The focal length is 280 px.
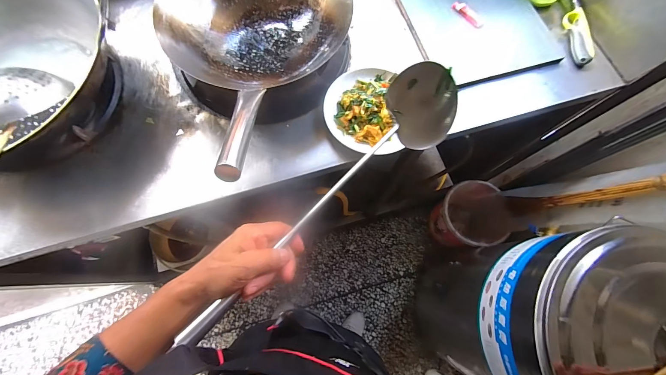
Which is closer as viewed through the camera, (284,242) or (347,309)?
(284,242)

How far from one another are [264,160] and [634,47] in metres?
0.741

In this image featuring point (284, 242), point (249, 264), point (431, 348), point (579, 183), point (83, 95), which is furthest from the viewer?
point (431, 348)

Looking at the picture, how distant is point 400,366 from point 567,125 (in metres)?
0.952

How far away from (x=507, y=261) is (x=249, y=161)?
59.6 cm

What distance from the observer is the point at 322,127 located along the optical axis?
1.815 ft

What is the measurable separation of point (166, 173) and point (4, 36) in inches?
15.54

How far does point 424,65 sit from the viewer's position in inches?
15.57

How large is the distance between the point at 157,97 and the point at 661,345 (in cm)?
95.4

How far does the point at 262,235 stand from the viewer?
0.314 m

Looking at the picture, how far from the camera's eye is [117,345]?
251 mm

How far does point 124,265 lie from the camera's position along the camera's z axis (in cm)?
93.4

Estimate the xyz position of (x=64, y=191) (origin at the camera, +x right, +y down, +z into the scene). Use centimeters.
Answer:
(-47.2, 0.6, 49.4)

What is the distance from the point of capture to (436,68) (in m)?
0.403

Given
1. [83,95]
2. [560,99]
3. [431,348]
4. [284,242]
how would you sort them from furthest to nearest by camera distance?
[431,348], [560,99], [83,95], [284,242]

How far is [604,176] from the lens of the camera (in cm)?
66.0

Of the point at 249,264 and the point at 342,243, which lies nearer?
the point at 249,264

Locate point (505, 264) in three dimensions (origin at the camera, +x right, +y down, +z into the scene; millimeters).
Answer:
(384, 172, 625)

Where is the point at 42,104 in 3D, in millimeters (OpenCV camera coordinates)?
(-465, -133, 451)

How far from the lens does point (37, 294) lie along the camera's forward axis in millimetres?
1128

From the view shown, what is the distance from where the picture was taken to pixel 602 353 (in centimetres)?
44.3

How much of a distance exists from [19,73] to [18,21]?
0.625 feet

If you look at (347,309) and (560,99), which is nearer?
(560,99)
